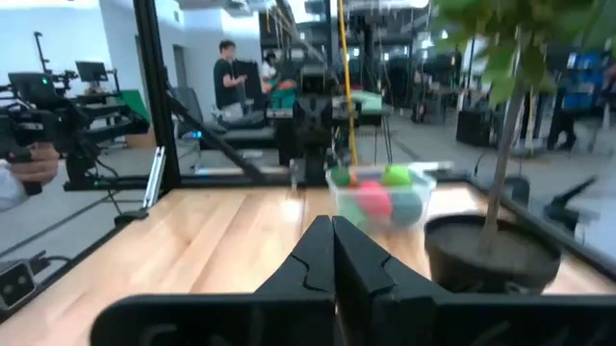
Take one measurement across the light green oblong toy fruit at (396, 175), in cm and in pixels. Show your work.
Physical size: about 4.8 cm
Endpoints: (382, 175), (410, 175)
Size in pixels = 410 - 382 = 28 px
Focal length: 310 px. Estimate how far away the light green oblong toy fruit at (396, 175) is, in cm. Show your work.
Distance from the camera = focal length * physical size / size in pixels = 310 * 4.8 / 28 = 53.1 cm
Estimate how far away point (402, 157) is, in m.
3.814
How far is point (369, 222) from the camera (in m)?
0.513
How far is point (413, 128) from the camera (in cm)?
526.1
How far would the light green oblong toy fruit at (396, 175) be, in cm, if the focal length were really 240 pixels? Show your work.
Distance from the camera = focal length * physical size / size in pixels = 240 * 4.8 / 28 = 41.1 cm
